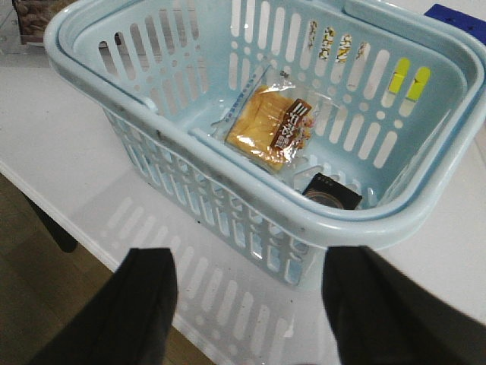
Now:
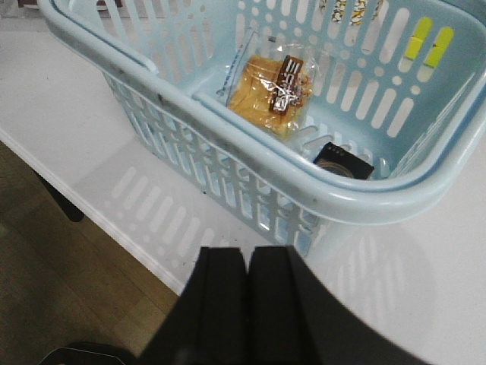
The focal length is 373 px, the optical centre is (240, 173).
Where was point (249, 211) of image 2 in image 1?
[242, 239]
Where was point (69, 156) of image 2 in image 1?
[66, 186]
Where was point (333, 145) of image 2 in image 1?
[322, 176]
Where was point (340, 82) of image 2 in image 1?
[328, 116]
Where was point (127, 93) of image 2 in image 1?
[127, 128]
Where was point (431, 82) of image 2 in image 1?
[412, 116]
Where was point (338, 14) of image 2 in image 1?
[325, 52]
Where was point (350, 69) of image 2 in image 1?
[337, 104]
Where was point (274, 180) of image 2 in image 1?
[265, 210]
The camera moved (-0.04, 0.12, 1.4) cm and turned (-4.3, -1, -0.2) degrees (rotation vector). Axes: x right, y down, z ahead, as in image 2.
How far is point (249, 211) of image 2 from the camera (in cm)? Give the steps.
In image 1: (242, 239)
Lens distortion: small
Corrected for the turn = (242, 239) rotated by (4.3, 1, 0.2) degrees = (248, 210)
Shift in x = 248 - 249 = -1 px, too small to triangulate
Depth by eye ≈ 35.9 cm
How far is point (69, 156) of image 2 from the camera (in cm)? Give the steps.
In image 1: (66, 186)
Lens distortion: small
Corrected for the turn = (66, 186) rotated by (4.3, 1, 0.2) degrees = (74, 157)
Shift in x = 74 - 69 = 5 px, too small to triangulate
Depth by eye ≈ 42.5 cm
